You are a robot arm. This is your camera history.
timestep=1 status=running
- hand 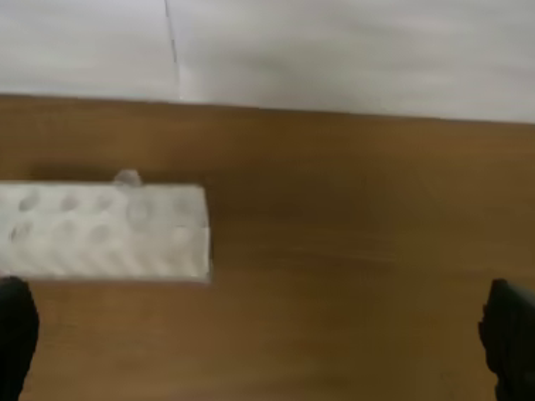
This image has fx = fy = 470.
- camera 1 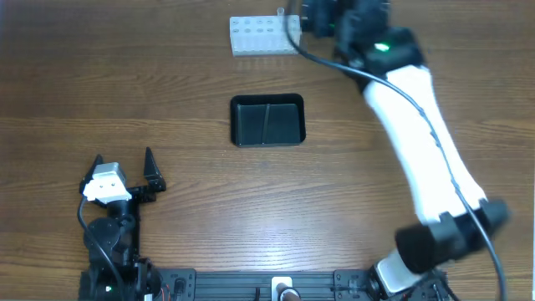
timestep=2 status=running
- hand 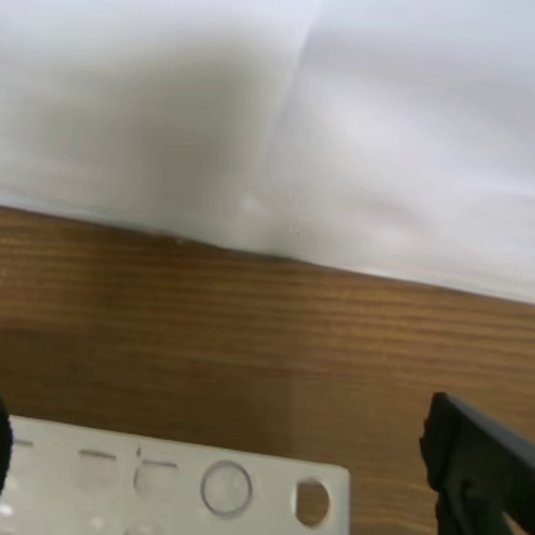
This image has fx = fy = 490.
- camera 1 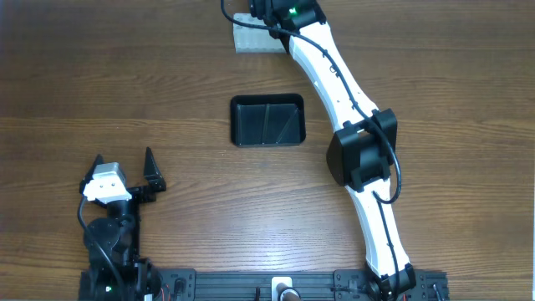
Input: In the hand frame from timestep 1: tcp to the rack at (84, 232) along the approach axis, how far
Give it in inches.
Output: Around 8.3 inches
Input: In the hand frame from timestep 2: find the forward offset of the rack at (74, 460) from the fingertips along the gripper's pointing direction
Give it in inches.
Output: Around 2.2 inches
